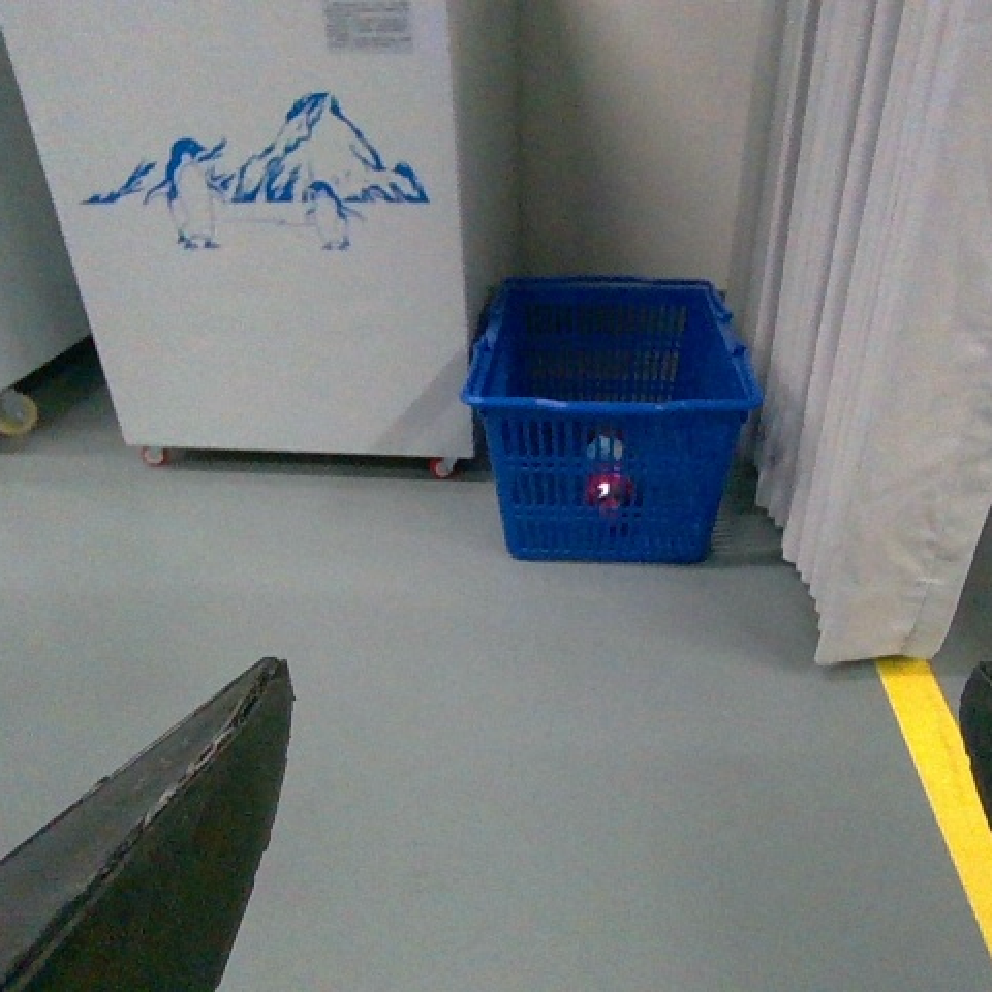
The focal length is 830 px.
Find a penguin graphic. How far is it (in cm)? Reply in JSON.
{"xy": [191, 191], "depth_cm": 93.9}
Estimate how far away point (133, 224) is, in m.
0.96
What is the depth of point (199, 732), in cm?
8.3
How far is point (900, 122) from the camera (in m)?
0.65
